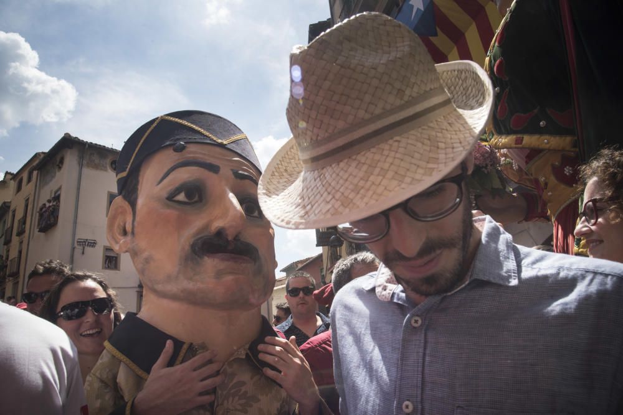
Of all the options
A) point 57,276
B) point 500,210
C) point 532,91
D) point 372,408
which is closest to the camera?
point 372,408

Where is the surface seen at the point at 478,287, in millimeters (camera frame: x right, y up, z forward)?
(557, -267, 1287)

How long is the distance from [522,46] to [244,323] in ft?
6.93

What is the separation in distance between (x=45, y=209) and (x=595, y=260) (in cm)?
2059

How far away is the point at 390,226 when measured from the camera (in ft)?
4.16

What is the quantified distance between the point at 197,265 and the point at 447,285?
1.20 metres

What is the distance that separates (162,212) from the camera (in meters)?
1.99

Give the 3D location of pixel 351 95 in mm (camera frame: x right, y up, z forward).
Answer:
(127, 354, 1216)

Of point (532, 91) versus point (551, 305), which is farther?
point (532, 91)

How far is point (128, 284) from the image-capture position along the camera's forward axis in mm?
16125

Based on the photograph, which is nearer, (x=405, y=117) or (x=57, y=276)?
(x=405, y=117)

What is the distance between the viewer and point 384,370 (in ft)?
4.60

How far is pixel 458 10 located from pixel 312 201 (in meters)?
3.72

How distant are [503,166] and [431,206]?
1.86 metres

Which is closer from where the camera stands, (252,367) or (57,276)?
(252,367)

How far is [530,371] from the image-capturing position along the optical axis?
1121 mm

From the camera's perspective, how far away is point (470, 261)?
1374 mm

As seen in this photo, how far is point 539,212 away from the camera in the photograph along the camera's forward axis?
279 cm

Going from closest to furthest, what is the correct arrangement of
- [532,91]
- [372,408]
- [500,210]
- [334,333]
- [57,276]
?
[372,408] < [334,333] < [532,91] < [500,210] < [57,276]

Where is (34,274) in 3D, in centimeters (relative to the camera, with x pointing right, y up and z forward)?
(-284, -69, 395)

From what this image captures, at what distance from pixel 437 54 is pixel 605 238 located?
11.0 feet

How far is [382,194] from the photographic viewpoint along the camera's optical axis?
3.70 feet

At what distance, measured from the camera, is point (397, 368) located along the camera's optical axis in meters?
1.35
